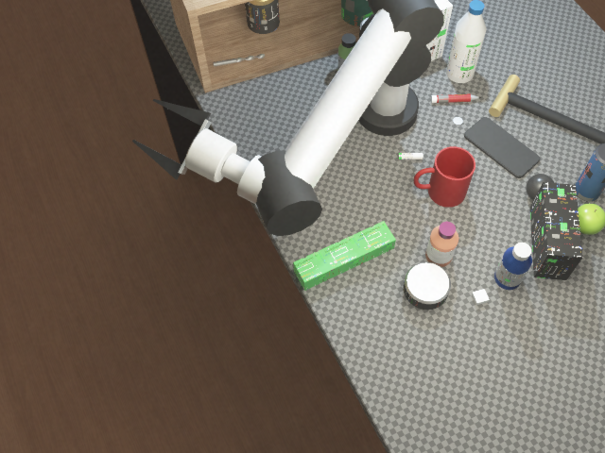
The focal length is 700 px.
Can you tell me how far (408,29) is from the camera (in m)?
1.219

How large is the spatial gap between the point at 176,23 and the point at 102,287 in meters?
0.998

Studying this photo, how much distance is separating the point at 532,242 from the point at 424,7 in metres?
0.493

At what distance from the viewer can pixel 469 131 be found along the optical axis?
1.464 metres

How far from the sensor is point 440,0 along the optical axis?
4.778ft

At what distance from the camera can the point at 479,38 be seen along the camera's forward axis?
4.679 ft

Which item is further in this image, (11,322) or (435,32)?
(11,322)

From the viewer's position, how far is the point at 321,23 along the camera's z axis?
1616mm

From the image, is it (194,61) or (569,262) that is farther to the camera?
(194,61)

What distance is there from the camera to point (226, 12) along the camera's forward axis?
1.638m

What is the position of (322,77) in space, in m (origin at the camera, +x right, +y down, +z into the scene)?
(0.046, -0.333, 1.556)

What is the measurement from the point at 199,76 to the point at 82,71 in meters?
1.391

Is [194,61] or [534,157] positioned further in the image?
[194,61]

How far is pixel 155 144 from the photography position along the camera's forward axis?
8.393ft

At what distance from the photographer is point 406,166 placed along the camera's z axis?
4.700 feet

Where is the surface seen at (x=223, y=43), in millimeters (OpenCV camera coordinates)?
(-179, -415, 1589)

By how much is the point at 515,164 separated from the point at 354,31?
49.1cm
